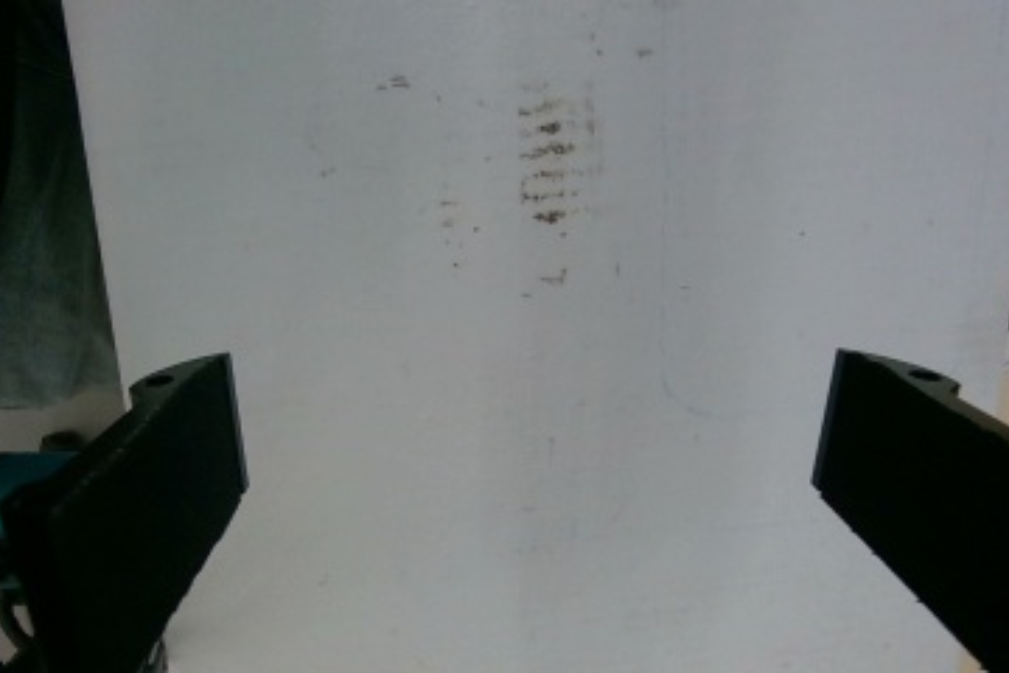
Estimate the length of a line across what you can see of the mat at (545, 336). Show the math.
True size ≈ 50.4 cm
Endpoints: (119, 336), (1004, 336)
Size in the image = 1004 - 119 = 885 px
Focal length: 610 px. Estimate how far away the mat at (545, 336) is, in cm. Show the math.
Distance = focal length · true size / size in the image = 610 · 50.4 / 885 = 34.7 cm
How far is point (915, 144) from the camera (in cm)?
32.7
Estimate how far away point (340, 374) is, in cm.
33.9
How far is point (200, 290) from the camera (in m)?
0.326
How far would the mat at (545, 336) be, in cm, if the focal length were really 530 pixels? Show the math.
Distance = focal length · true size / size in the image = 530 · 50.4 / 885 = 30.2 cm
